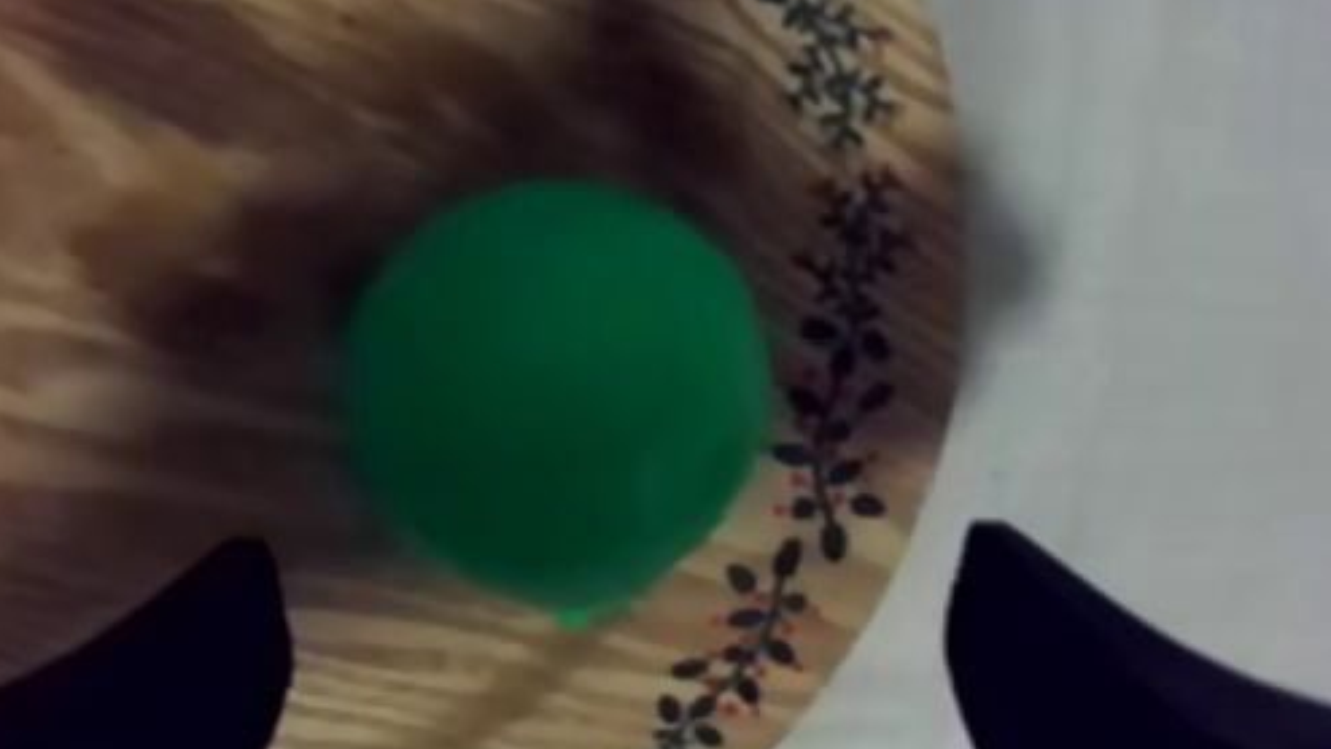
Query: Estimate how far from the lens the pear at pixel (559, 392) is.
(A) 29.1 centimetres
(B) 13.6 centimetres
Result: B
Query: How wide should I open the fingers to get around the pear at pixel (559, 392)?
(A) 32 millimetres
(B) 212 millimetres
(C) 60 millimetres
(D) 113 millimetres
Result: C
